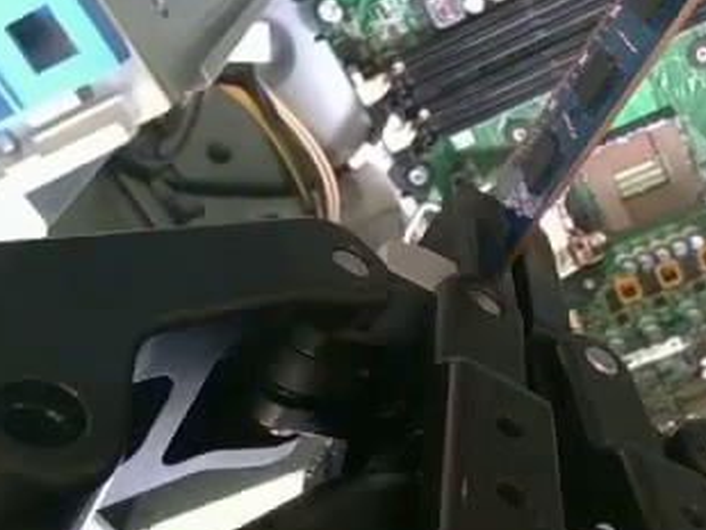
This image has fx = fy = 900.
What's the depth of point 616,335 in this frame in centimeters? About 38.7 centimetres
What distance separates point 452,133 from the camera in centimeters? About 34.4 centimetres
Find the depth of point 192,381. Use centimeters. About 9.7 centimetres
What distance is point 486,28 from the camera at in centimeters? About 32.3 centimetres
